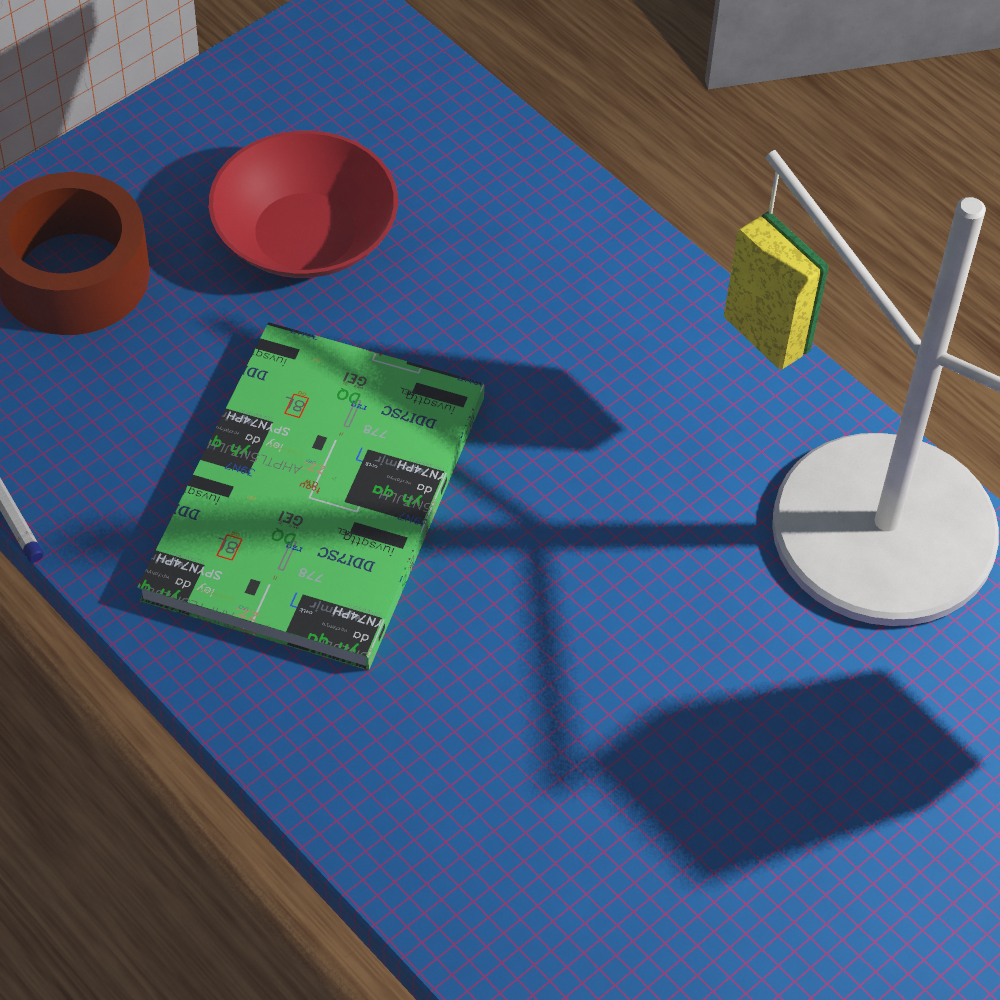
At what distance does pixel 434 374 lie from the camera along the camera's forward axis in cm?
171.9

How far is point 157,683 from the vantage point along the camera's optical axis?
159.7 cm

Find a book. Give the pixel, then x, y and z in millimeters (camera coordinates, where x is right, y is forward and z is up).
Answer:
[314,495], at (-120, 1661, 3)

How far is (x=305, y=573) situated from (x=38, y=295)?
0.907ft

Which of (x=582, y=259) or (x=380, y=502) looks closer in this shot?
(x=380, y=502)

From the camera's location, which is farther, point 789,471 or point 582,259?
point 582,259

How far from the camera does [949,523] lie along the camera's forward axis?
1.665 metres

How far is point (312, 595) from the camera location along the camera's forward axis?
1617mm

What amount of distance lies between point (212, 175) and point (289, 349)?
181mm

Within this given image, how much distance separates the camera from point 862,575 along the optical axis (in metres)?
1.640

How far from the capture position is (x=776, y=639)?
162.8 cm

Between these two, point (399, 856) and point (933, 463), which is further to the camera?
point (933, 463)

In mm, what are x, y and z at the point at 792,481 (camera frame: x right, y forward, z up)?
(191, 1681, 12)

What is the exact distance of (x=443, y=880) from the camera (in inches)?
60.07

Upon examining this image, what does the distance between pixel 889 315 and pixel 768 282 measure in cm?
8.6

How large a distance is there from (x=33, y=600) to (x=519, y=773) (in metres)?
1.005

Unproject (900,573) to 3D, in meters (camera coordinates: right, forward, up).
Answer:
(0.256, 1.642, -0.047)

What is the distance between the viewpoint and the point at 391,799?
1.555 meters
